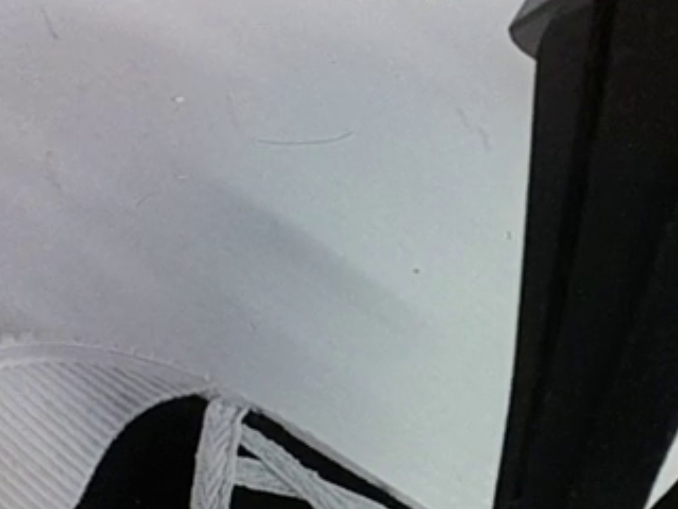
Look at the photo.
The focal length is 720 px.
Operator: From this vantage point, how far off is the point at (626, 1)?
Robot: About 60 millimeters
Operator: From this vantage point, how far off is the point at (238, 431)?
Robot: About 136 millimeters
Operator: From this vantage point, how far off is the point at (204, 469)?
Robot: About 127 millimeters
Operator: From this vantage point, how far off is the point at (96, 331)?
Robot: About 182 millimeters
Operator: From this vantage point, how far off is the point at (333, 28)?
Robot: About 282 millimeters
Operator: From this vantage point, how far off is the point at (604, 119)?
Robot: About 61 millimeters
